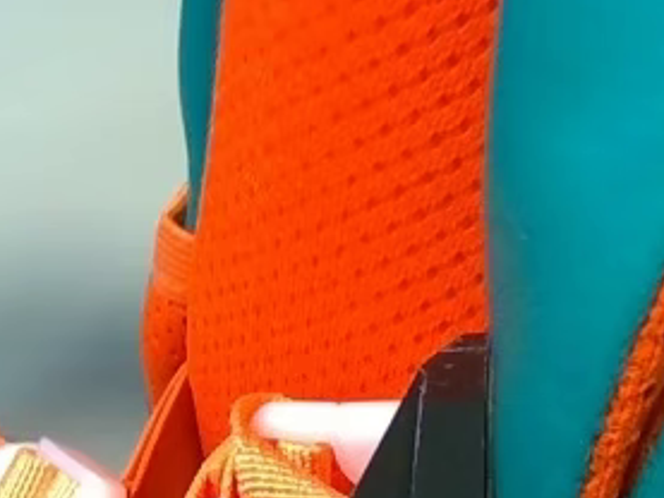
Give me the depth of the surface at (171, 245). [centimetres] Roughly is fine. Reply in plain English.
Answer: I'd estimate 16 cm.
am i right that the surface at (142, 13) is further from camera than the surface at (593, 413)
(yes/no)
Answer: yes
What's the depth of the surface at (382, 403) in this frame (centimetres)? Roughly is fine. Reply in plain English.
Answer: 13 cm from the camera.
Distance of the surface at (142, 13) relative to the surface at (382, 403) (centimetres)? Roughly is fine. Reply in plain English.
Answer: roughly 40 cm
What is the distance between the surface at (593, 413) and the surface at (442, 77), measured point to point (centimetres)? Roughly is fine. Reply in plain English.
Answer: Around 7 cm, point to point.
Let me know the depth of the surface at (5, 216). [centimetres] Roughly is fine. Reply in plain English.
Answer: The surface at (5, 216) sits about 36 cm away.
